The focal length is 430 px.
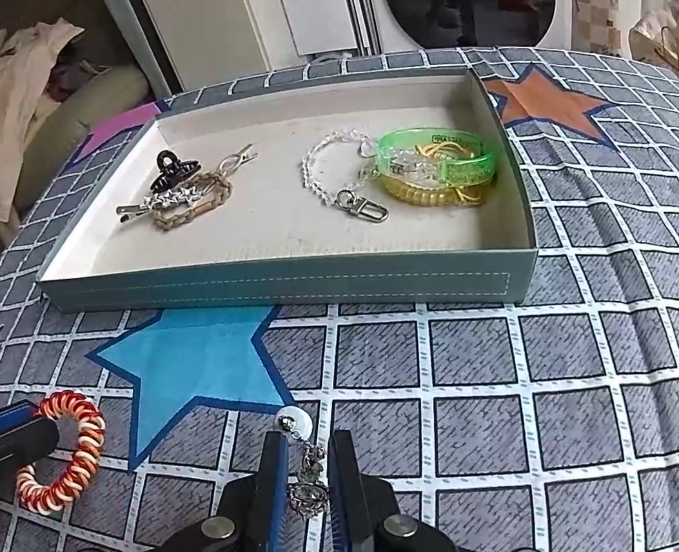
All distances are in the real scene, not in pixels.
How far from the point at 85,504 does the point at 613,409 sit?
24.7 centimetres

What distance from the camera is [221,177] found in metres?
0.288

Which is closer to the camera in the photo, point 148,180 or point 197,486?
point 197,486

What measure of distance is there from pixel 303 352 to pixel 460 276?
8.0 centimetres

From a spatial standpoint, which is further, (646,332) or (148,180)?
(148,180)

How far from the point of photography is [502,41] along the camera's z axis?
106.3 centimetres

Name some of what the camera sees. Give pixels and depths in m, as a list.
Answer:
- small silver earring [309, 475]: 0.119 m

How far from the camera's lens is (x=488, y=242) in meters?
0.219

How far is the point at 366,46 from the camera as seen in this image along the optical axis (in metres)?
1.032

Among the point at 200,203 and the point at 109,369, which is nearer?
the point at 109,369

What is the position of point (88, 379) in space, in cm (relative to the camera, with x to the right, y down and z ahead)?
(-14.4, 5.5, 20.8)

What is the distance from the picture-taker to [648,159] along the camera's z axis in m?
0.252

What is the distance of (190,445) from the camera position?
0.171 meters

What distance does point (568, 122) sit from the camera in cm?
29.6

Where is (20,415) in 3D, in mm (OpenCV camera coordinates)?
(-142, 58, 143)

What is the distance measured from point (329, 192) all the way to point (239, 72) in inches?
36.64

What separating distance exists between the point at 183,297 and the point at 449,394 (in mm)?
145

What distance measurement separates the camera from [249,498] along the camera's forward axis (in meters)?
0.083
